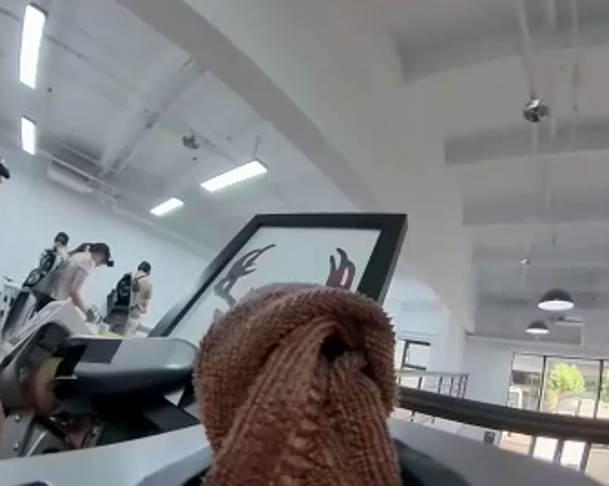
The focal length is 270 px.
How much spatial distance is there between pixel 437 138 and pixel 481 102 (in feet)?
2.576

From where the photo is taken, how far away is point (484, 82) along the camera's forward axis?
234.7 cm

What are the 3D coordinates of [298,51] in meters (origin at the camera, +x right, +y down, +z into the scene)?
(-0.034, -1.051, 1.370)

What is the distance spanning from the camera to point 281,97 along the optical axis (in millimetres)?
1307

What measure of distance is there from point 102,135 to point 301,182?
3802mm

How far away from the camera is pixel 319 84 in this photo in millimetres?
1499

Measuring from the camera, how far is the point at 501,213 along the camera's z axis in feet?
13.466

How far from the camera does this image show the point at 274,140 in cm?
396.8

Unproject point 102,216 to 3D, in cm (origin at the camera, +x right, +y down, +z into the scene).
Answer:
(-487.9, -74.0, 581.3)

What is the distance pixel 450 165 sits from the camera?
11.334 feet

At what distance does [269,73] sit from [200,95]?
8.875 ft

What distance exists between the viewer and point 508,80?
2.213 meters

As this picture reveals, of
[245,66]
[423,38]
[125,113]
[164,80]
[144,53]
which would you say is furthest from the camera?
[125,113]

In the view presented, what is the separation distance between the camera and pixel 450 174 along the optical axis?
372.3cm

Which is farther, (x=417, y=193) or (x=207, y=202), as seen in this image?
(x=207, y=202)

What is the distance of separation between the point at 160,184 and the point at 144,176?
1.322 ft

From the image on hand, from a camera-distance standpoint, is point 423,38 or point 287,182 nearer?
point 423,38

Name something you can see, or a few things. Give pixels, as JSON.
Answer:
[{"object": "cloth", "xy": [301, 403]}]
